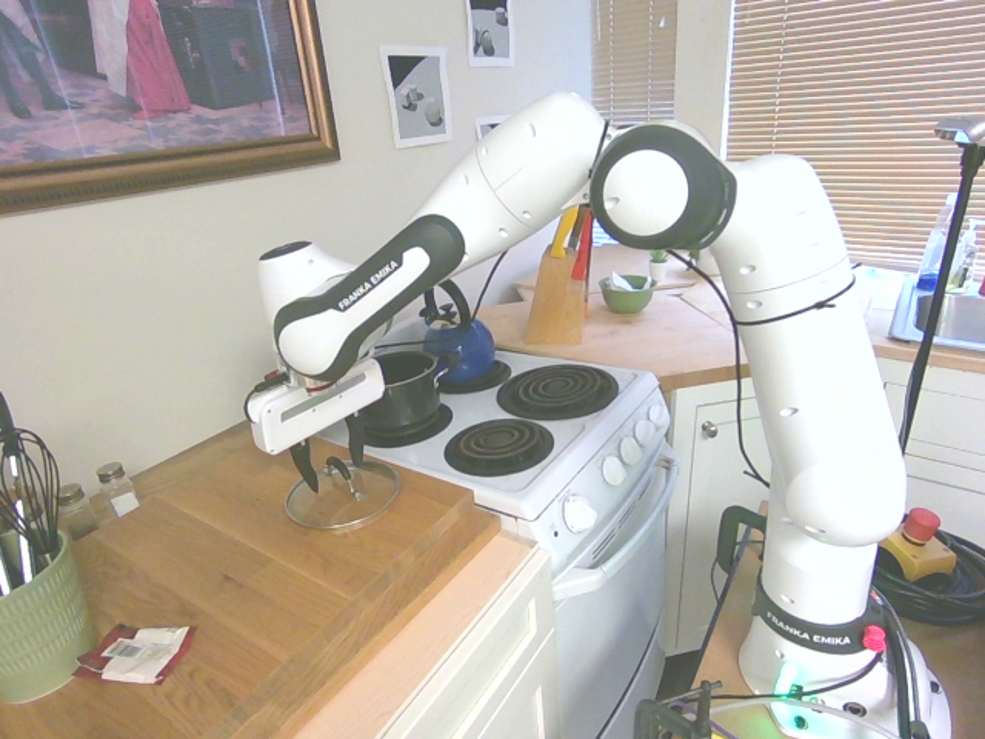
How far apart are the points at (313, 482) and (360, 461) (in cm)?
8.4
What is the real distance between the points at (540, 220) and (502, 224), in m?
0.040
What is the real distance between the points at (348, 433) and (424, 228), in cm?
41.8
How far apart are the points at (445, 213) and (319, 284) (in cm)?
22.8
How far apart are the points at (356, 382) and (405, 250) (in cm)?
32.1
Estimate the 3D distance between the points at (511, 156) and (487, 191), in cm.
4.2
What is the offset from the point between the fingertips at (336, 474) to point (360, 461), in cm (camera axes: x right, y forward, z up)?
3.3, 1.6, 1.8
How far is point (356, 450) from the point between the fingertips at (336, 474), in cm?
4.6
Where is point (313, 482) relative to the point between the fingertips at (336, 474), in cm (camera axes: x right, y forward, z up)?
-2.2, -4.3, -0.4
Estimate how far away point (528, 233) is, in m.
0.646
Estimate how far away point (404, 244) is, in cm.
61.6
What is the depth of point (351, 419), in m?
0.901
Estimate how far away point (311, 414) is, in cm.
83.6
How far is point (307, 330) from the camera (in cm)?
65.9
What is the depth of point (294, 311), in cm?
66.5
